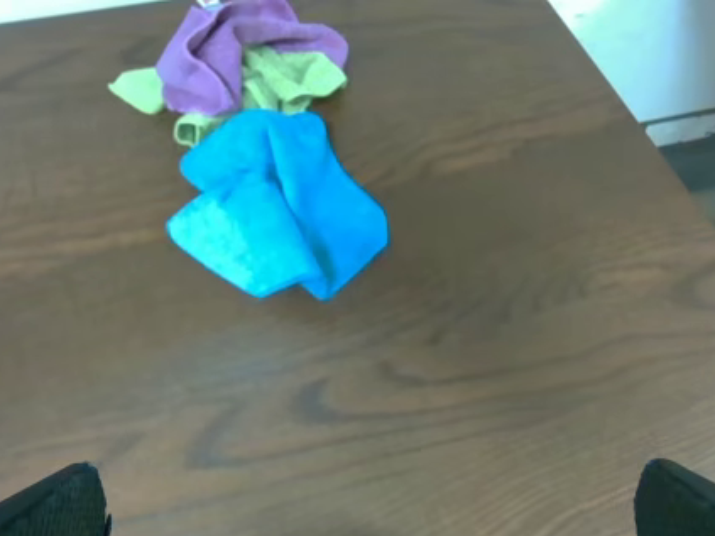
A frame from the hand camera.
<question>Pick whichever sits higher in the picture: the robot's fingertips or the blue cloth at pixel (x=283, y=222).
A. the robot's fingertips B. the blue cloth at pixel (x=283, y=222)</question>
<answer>B</answer>
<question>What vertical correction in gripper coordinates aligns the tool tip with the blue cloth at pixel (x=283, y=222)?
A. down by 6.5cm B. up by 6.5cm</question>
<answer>A</answer>
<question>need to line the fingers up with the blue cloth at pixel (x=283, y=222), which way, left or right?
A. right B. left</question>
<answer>B</answer>
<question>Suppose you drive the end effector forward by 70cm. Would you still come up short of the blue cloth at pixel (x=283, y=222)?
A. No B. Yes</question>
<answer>A</answer>
